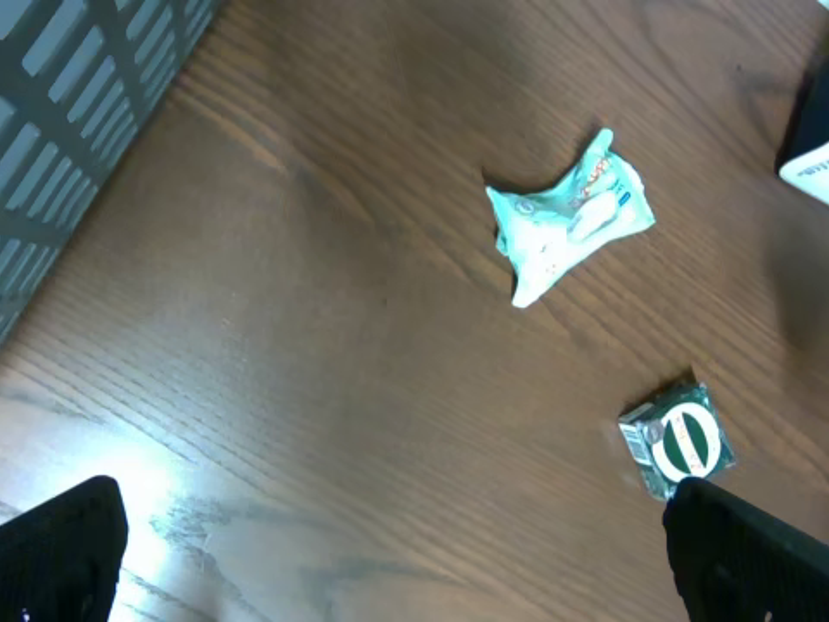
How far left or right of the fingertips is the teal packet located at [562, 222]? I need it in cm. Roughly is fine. Just about 11 centimeters to the right.
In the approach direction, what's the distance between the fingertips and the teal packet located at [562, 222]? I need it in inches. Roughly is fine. Looks like 11 inches.
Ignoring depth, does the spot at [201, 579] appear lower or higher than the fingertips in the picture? The spot at [201, 579] is lower in the picture.
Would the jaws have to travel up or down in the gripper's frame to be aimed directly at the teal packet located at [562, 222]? It's down in the gripper's frame.
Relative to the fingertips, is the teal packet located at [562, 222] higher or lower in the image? In the image, the teal packet located at [562, 222] appears higher than the fingertips.
